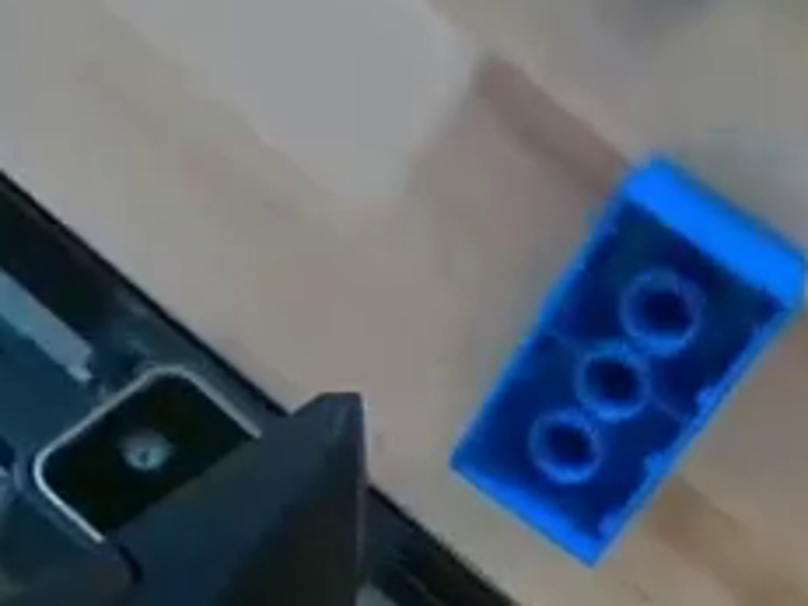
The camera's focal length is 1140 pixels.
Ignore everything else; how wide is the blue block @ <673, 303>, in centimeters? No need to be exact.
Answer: Approximately 3cm.
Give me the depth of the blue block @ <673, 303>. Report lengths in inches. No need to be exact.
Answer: The blue block @ <673, 303> sits about 7in away.
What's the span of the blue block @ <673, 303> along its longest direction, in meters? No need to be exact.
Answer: 0.07m, roughly.
